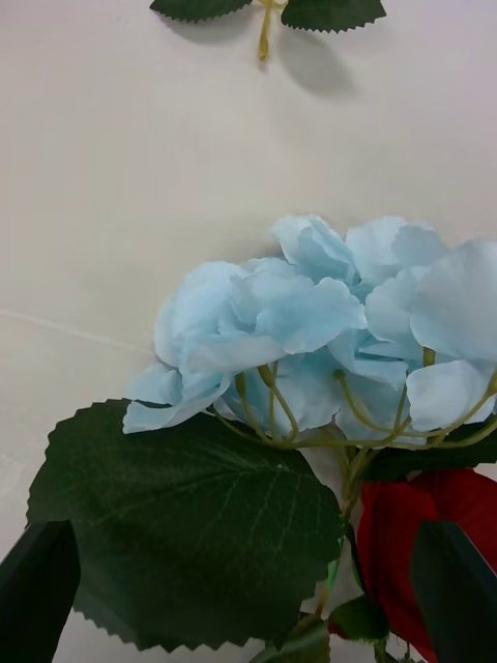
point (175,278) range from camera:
18.0 cm
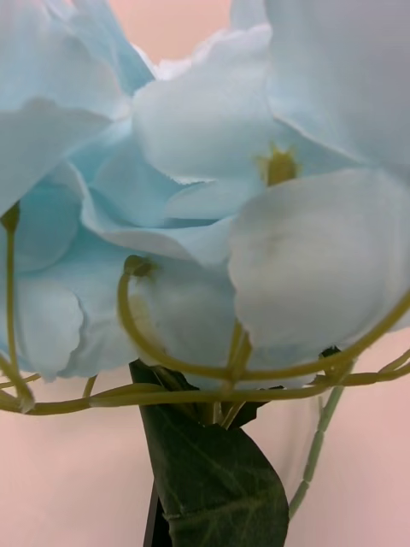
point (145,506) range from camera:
19.4 cm
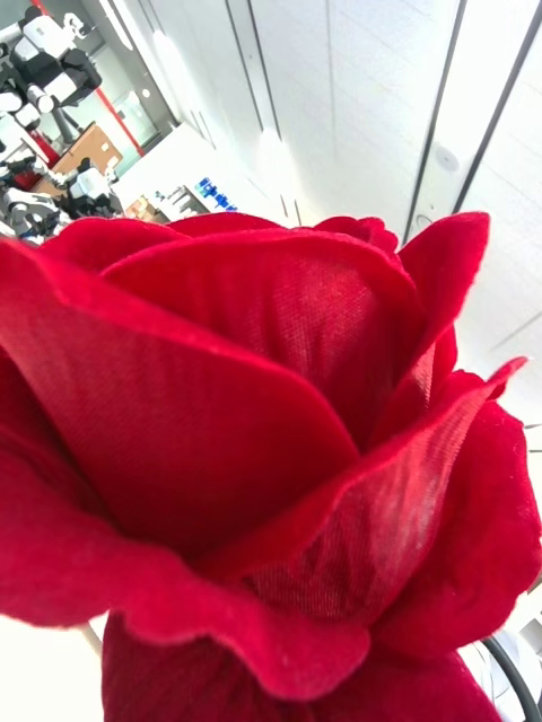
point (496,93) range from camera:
227.0 cm
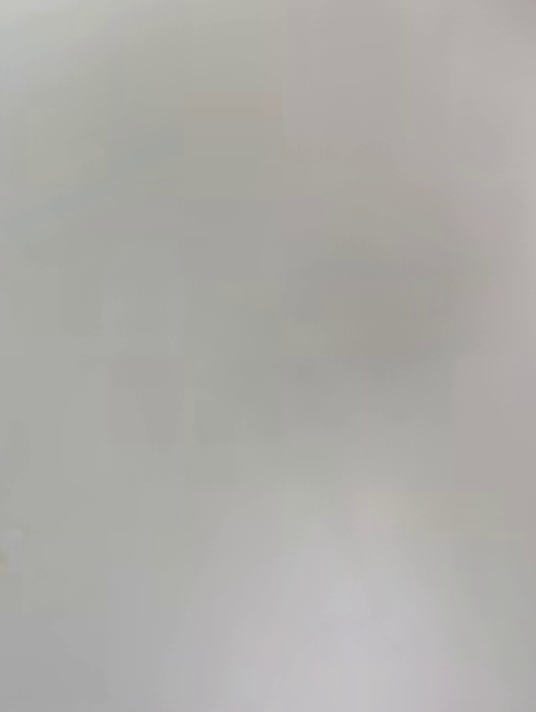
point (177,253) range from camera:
40.7 cm
